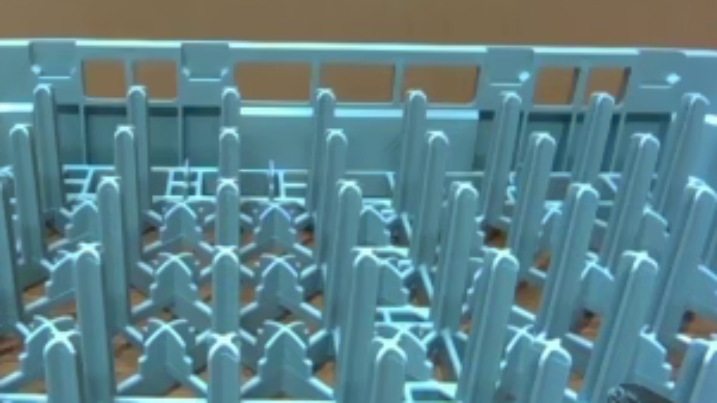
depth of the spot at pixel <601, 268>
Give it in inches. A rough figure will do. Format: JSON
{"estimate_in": 16}
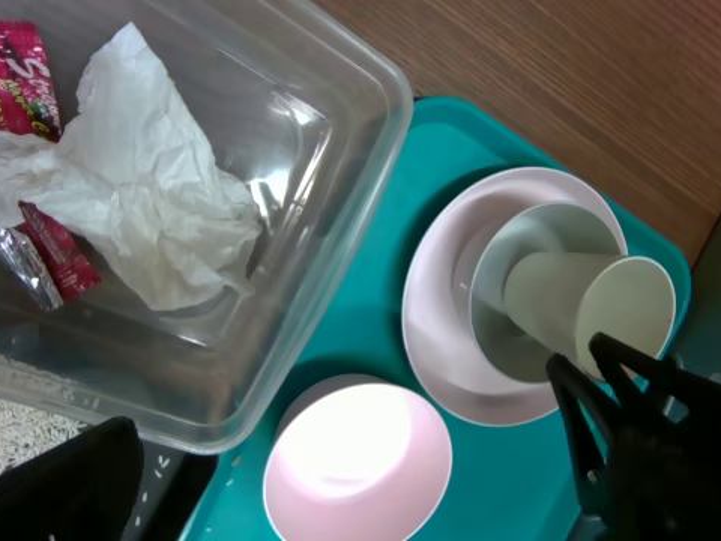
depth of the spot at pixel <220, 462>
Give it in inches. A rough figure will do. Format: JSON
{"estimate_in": 12}
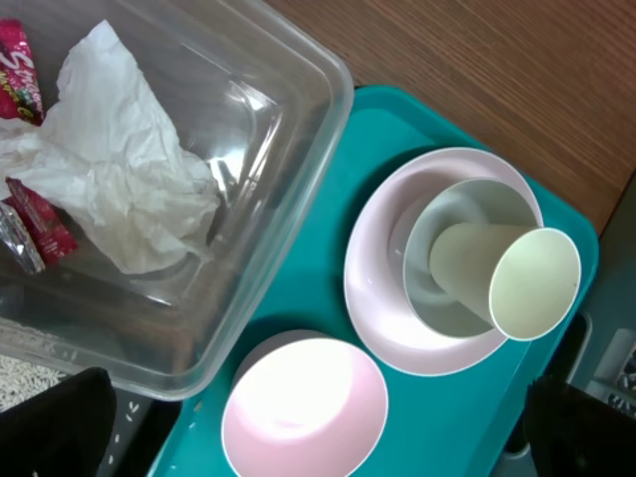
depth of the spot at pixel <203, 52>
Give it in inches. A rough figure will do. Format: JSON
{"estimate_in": 11}
